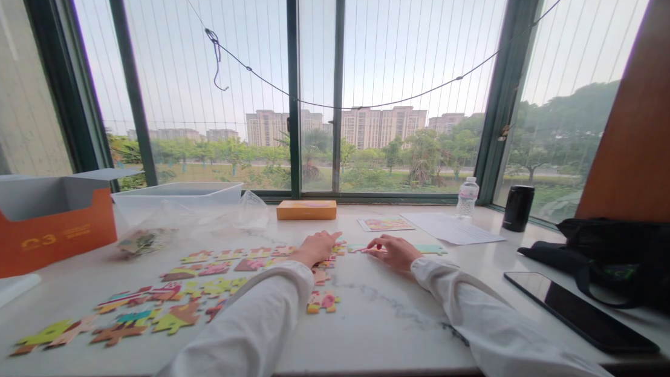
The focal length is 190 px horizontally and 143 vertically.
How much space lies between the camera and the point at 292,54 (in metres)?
0.742

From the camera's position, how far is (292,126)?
0.836 metres

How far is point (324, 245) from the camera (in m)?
0.460

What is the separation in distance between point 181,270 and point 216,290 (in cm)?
13.3

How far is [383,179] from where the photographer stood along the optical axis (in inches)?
211.32

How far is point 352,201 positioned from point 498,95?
0.957 metres

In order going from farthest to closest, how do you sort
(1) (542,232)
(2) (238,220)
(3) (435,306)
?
(1) (542,232) → (2) (238,220) → (3) (435,306)

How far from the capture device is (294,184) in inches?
36.60

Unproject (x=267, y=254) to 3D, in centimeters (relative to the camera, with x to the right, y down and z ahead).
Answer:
(-16.8, 21.9, 49.9)

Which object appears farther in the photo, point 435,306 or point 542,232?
point 542,232

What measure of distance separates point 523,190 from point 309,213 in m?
0.757

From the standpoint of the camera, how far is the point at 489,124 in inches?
34.27

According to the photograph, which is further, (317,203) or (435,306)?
(317,203)

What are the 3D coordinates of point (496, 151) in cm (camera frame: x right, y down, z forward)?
(80.5, -24.4, 90.3)

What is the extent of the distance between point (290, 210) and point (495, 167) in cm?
103.6

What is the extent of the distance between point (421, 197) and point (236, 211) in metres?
0.837

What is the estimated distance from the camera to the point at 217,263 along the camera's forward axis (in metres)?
0.465

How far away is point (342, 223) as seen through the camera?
2.345 ft

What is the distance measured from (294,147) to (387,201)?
0.578 m

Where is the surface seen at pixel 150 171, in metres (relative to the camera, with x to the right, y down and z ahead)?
(-0.907, -0.112, 0.984)

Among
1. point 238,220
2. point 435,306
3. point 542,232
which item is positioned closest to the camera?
point 435,306

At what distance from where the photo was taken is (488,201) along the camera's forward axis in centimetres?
98.5
